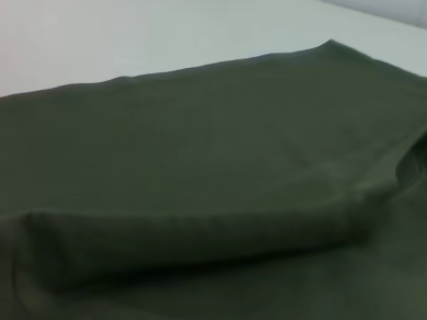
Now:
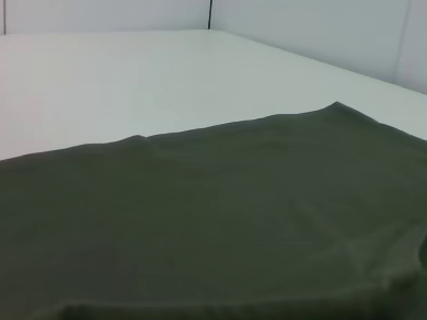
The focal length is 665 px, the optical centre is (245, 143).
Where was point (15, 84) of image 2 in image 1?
[33, 32]
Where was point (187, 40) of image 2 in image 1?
out of view
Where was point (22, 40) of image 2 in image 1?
out of view
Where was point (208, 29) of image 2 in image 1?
out of view
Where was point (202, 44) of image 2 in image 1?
out of view
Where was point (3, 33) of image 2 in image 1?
out of view
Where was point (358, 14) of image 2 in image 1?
out of view
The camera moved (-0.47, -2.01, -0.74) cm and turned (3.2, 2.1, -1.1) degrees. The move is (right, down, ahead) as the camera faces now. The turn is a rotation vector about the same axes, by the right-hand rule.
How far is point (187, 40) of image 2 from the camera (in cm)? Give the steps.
In image 1: out of view, so can't triangulate
Estimated depth ≈ 109.8 cm
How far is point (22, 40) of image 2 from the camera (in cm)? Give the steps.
In image 1: out of view, so can't triangulate
Estimated depth ≈ 93.5 cm
